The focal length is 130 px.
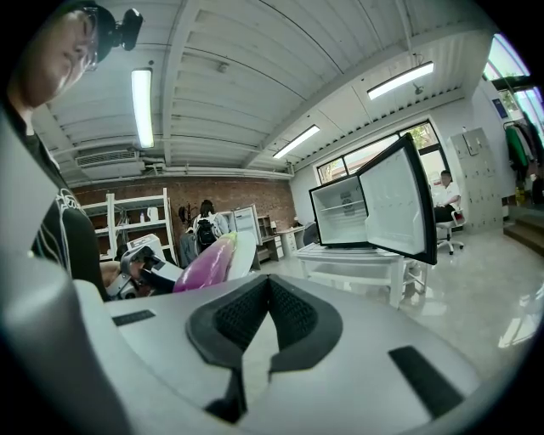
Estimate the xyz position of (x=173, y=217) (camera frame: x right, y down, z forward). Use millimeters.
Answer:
(-2104, 65, 2409)

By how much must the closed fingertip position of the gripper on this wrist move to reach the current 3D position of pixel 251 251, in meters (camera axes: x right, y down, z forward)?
(-0.022, 0.001, 0.075)

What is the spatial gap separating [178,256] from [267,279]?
3047 mm

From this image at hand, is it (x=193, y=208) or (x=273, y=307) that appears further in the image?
(x=193, y=208)

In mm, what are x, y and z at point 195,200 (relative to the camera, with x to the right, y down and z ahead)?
(-1762, -331, 2772)

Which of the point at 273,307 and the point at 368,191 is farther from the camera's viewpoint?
the point at 368,191

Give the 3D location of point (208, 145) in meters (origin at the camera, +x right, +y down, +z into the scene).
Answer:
(-1.340, -1.480, 2.431)

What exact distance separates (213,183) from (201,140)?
3.922 ft

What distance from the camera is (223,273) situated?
5.51 inches

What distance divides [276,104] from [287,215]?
10.972 feet

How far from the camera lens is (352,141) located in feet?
9.521

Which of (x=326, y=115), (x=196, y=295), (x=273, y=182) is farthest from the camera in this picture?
(x=273, y=182)

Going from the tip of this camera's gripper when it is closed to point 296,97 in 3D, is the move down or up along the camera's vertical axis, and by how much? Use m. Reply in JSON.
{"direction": "up", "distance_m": 1.979}

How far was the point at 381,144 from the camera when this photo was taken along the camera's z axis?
261.7 centimetres

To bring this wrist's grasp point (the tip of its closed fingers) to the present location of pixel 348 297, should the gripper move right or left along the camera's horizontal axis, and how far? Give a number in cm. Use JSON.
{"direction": "right", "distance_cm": 5.4}

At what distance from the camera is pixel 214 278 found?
12.5 cm

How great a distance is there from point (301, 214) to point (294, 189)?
0.970 metres

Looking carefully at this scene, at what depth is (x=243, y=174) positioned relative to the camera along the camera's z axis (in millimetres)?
3404

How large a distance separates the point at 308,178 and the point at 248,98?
3118 mm

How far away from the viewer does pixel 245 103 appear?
1.633 metres

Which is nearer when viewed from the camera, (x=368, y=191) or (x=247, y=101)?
(x=368, y=191)

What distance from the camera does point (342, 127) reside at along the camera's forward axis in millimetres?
2559

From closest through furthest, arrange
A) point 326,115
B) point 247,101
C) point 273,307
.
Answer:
point 273,307 → point 247,101 → point 326,115

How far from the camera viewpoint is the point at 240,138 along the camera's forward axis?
247.4cm

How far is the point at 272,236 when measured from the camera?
3554 mm

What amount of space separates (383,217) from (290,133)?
2.835 metres

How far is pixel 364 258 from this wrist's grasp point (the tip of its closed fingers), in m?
0.789
